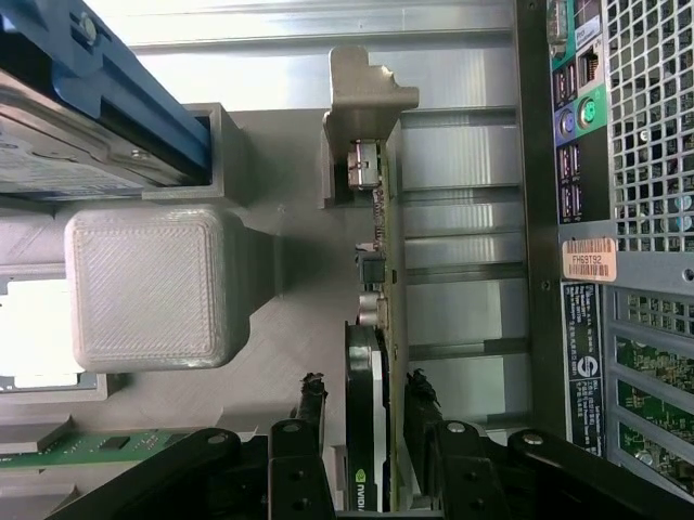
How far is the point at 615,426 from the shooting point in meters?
0.205

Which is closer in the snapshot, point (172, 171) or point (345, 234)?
point (172, 171)

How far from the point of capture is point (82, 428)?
0.685 ft

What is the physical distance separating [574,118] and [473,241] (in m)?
0.071

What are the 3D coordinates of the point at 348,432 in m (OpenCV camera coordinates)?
(0.001, 0.055, 0.139)

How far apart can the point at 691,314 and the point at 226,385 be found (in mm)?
198

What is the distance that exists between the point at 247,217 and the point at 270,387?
8.5 centimetres

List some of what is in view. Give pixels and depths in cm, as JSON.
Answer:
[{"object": "gpu", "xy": [380, 313], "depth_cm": 13.9}]

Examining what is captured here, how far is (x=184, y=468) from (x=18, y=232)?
0.600 feet

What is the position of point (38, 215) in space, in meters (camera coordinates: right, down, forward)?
(-0.149, -0.024, 0.204)

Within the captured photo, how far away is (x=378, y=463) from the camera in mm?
139

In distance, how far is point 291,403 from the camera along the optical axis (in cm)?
21.3

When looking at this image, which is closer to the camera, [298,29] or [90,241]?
[90,241]

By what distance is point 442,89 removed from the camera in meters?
0.217

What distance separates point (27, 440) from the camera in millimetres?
187

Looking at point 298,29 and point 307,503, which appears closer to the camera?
point 307,503

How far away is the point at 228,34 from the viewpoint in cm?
21.4

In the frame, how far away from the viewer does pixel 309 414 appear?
122mm
